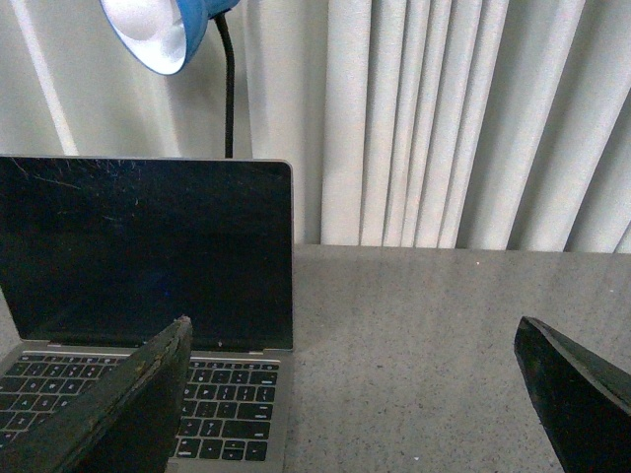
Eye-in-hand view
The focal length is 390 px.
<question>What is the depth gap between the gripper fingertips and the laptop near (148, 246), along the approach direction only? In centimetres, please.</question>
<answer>Depth-wise, along the approach, the laptop near (148, 246) lies in front of the fingers by 24.6 centimetres.</answer>
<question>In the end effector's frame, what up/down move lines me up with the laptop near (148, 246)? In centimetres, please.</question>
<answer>In the gripper's frame, the vertical correction needed to align with the laptop near (148, 246) is 12.3 centimetres down.</answer>
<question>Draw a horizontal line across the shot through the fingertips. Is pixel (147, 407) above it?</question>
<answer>No.</answer>
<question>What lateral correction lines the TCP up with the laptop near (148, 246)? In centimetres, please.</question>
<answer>The sideways correction needed to align the end effector with the laptop near (148, 246) is 17.0 centimetres left.</answer>
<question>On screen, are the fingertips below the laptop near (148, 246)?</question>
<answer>Yes.</answer>
